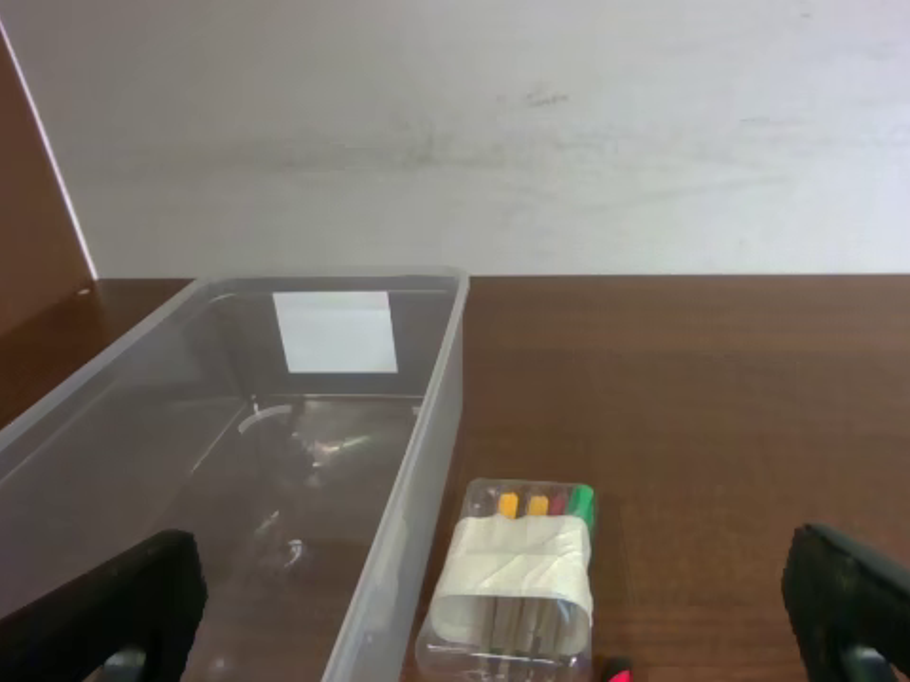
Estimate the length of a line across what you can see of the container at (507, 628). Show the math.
Actual span ≈ 6.2 cm
Opposite edges: (441, 579), (589, 584)
Span in the image = sqrt((589 - 441)^2 + (584 - 579)^2) = 148 px
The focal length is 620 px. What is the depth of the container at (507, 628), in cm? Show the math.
Depth = focal length * actual span / span in the image = 620 * 6.2 / 148 = 26.0 cm
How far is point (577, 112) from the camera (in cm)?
56.2
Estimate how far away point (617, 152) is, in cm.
57.3
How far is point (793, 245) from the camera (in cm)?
59.0
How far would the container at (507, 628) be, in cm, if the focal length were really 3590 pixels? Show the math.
Depth = focal length * actual span / span in the image = 3590 * 6.2 / 148 = 150.4 cm
